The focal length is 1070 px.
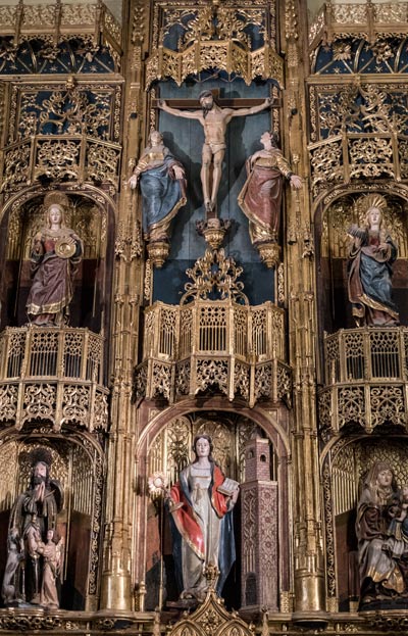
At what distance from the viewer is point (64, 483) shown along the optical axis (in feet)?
56.1

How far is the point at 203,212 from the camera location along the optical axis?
18641 millimetres

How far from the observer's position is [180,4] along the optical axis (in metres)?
20.6

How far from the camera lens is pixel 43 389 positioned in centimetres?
1644

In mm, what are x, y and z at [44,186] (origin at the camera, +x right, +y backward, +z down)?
(-2842, -19016, -2343)

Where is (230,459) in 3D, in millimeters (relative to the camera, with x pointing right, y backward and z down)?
(417, -17141, 2276)

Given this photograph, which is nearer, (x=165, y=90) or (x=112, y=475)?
(x=112, y=475)

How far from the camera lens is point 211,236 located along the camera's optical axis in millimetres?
18156

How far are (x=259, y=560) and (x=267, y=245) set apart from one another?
5312 millimetres

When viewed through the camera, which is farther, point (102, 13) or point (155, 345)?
point (102, 13)

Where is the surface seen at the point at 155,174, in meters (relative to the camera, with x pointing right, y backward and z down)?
(-0.84, -18.45, -2.49)

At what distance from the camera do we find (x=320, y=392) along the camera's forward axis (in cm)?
1686

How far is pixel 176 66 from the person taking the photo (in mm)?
19938

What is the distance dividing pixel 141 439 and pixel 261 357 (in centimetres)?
230

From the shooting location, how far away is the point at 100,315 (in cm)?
1798

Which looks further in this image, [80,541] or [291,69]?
[291,69]

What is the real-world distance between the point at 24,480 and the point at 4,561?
52.2 inches

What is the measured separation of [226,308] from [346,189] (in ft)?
11.6

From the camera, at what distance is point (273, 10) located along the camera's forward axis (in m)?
20.4

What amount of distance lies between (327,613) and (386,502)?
75.7 inches

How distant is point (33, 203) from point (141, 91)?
114 inches
